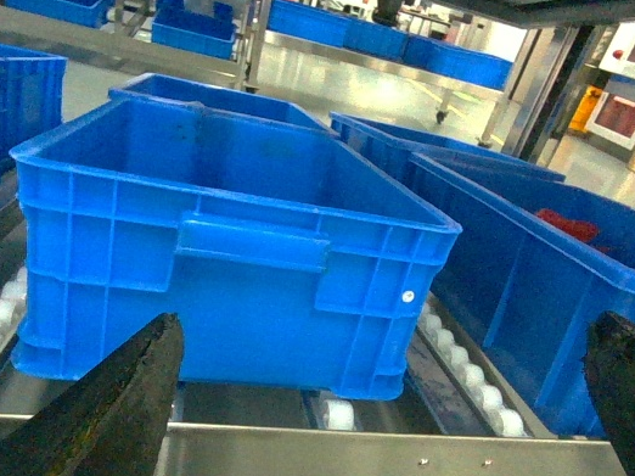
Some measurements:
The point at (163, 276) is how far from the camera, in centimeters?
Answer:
34.0 cm
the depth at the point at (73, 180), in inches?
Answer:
12.0 in
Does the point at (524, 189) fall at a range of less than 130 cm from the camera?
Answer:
Yes
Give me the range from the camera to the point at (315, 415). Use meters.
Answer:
0.407 m
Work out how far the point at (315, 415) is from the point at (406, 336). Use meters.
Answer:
0.102 m
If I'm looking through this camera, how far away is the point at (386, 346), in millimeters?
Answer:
408 mm
